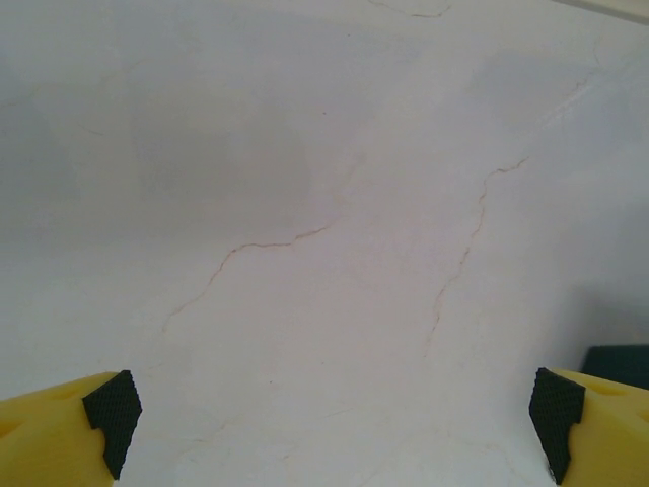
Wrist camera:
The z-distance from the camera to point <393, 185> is 32 centimeters.
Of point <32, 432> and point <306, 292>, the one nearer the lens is point <32, 432>.
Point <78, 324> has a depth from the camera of 22 centimeters.
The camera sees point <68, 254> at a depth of 22 centimeters.
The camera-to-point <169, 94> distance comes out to 27 centimeters.
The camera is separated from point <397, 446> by 26 centimeters.
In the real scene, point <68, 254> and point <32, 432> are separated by 19 centimeters, point to point.
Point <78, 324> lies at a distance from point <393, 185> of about 23 centimeters.
